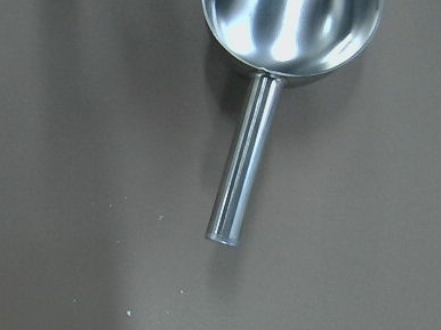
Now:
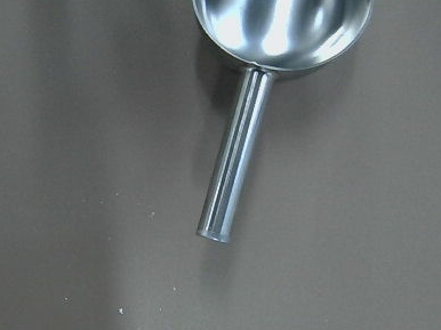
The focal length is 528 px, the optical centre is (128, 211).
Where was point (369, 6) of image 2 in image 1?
[378, 13]
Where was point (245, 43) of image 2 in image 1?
[254, 50]
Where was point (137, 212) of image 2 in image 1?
[146, 216]
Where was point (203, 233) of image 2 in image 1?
[212, 236]
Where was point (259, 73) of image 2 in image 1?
[269, 79]
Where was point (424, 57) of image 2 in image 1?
[431, 64]
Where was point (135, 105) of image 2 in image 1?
[144, 109]
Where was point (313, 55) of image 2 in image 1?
[322, 61]
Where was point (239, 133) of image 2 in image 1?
[248, 138]
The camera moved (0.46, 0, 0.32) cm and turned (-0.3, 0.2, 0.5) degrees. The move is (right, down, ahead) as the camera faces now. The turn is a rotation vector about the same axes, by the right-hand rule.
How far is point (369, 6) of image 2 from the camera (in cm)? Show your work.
Same point in image 1: (378, 13)
Lens distortion: small
Corrected for the turn = (378, 13) rotated by (0.3, -0.2, -0.5) degrees = (374, 8)
Disparity in x = 374 - 369 = 5 px, too small to triangulate
Estimated depth: about 28.0 cm
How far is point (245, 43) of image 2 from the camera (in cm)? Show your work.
Same point in image 1: (254, 50)
Lens distortion: small
Corrected for the turn = (254, 50) rotated by (0.3, -0.2, -0.5) degrees = (251, 46)
Disparity in x = 251 - 245 = 6 px, too small to triangulate
Estimated depth: about 30.2 cm
